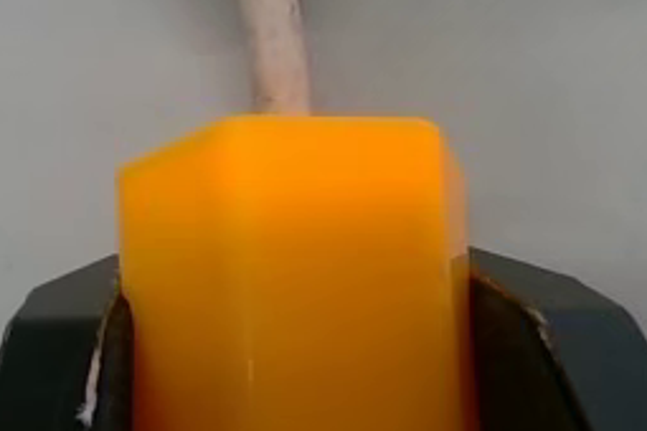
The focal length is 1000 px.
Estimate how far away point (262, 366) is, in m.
0.074
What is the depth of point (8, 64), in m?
0.108
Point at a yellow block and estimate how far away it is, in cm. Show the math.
Position in the image: (293, 280)
Edges: (133, 317), (465, 298)
Apparent size = √((465 - 133)² + (317 - 298)²) = 333 px
True size ≈ 2.7 cm
Depth = focal length · true size / apparent size = 1000 · 2.7 / 333 = 8.1 cm
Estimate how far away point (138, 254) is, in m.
0.085
